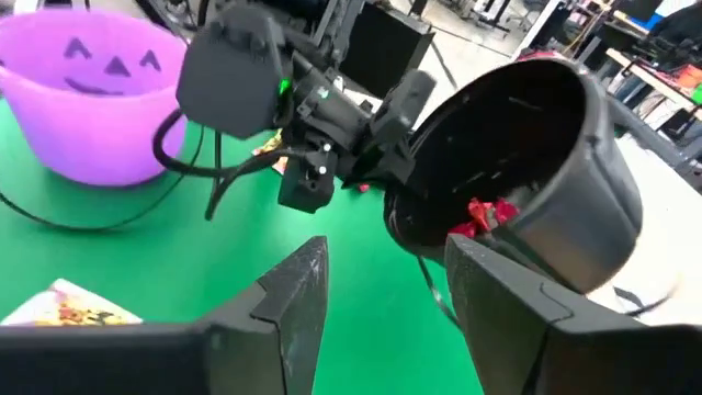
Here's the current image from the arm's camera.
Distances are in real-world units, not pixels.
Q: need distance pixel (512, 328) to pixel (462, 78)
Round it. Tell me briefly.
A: Just about 357 centimeters.
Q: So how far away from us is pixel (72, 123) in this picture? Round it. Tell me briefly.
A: Roughly 31 centimeters from the viewpoint.
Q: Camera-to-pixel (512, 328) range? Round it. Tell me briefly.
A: Approximately 7 centimeters.
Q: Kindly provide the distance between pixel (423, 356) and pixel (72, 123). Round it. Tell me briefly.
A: Roughly 41 centimeters in a straight line.
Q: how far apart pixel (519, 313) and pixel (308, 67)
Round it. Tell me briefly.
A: Somewhere around 25 centimeters.
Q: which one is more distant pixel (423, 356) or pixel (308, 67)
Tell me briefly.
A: Pixel (423, 356) is the farther one.
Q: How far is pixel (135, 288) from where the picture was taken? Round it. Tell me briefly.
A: 33 centimeters, roughly.
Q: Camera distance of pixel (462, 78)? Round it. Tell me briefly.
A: The depth is 330 centimeters.
